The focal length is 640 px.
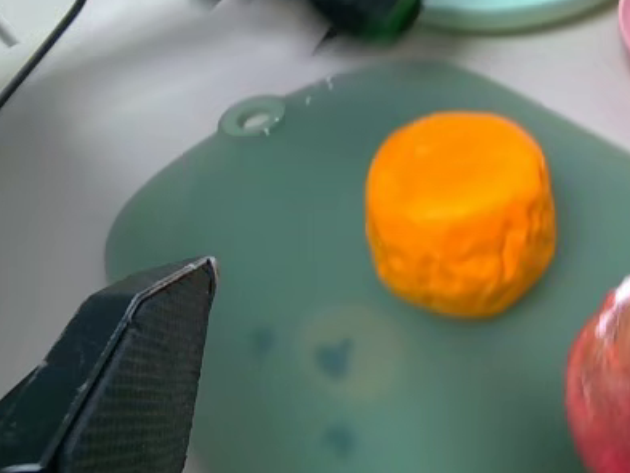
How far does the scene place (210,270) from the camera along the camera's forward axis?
101 mm

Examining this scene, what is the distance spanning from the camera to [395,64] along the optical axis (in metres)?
0.34

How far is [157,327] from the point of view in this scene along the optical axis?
79 millimetres

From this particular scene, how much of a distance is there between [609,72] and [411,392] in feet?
0.64

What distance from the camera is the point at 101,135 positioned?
0.35m

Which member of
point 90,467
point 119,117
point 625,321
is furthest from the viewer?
point 119,117

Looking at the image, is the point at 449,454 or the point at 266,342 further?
the point at 266,342

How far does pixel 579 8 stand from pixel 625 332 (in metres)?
0.24

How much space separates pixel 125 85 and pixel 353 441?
27.1cm

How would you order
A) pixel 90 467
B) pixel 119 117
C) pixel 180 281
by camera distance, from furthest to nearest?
pixel 119 117 > pixel 180 281 > pixel 90 467

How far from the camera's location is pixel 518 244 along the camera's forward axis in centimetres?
18.7

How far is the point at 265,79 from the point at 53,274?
0.496ft

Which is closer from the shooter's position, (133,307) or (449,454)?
(133,307)

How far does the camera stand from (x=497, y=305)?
20.1cm

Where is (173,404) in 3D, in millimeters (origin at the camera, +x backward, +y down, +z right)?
(-84, 22, -18)

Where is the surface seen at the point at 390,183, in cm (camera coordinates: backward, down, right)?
(-19.9, -1.7, 2.4)

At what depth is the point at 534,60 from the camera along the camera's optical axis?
316mm

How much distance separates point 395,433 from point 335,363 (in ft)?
0.11

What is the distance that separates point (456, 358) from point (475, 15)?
0.21 meters

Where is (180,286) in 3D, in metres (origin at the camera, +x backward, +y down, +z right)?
(-0.088, 0.007, -0.018)

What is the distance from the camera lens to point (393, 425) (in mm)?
197

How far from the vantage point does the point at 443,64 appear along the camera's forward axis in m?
0.33

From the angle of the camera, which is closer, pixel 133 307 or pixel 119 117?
pixel 133 307
